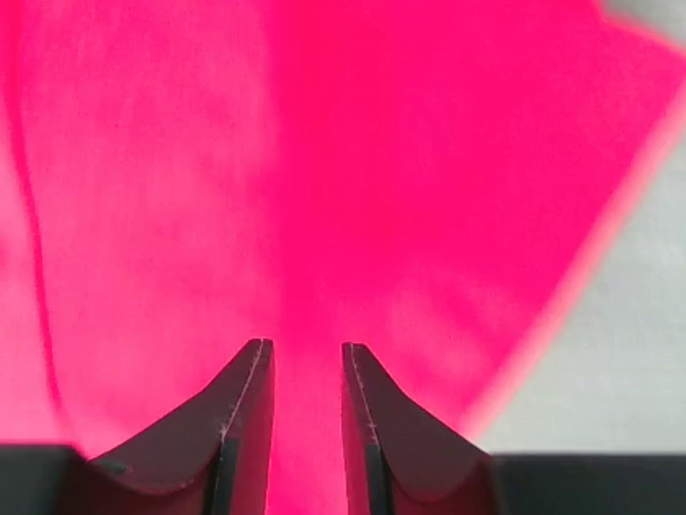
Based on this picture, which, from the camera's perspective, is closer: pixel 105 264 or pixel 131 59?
pixel 131 59

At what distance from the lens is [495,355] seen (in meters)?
0.199

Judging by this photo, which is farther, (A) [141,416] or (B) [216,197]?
(A) [141,416]

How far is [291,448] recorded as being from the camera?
0.225 m

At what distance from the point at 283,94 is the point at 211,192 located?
0.038 meters

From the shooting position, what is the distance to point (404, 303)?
0.647ft

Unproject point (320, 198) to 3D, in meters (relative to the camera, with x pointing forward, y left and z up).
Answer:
(0.191, 0.007, 0.017)

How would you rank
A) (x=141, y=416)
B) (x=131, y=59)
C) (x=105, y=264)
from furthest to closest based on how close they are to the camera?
1. (x=141, y=416)
2. (x=105, y=264)
3. (x=131, y=59)

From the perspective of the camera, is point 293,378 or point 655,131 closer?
point 655,131

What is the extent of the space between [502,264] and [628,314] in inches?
1.56

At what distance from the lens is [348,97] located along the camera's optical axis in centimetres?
18.0

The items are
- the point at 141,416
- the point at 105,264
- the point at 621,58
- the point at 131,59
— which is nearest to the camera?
the point at 621,58

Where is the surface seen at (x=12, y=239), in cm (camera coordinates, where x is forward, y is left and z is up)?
(21.4, 11.4, 0.6)

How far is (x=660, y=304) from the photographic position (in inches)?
7.32

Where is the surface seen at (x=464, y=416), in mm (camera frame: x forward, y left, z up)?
(209, -39, -52)

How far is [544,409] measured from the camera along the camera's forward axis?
0.204 m

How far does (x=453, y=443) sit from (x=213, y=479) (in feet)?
0.107

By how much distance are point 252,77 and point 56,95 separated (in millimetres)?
63

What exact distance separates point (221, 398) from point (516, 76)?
11.8 centimetres

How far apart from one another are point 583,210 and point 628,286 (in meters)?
0.027

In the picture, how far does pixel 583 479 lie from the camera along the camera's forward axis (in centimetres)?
3.4

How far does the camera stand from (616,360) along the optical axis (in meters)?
0.194

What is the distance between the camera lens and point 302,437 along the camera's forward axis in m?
0.222
